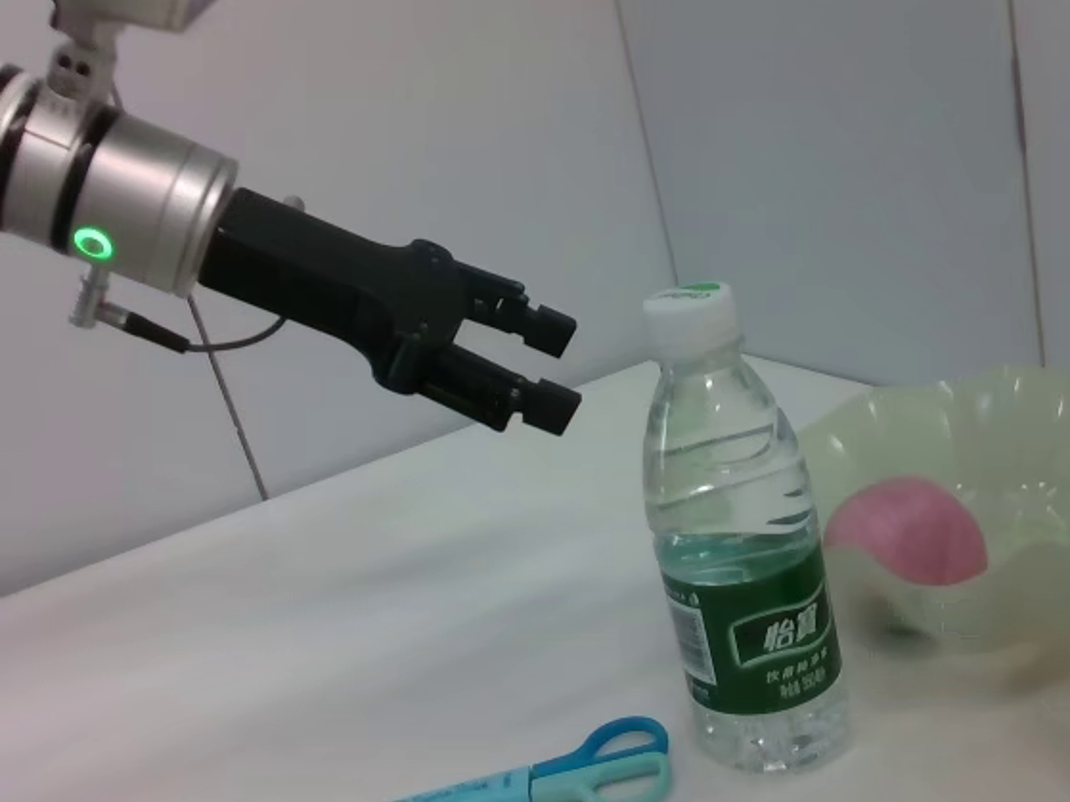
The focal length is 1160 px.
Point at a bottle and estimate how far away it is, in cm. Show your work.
Pixel: (737, 556)
Edges: (681, 288), (788, 770)
Apparent size = sqrt((788 - 681)**2 + (770 - 288)**2) = 494 px
Physical size ~ 17.7 cm
Distance from the camera = focal length * physical size / apparent size = 1160 * 17.7 / 494 = 41.6 cm
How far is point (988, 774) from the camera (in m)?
0.399
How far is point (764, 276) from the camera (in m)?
0.858
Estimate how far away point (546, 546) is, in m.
0.663
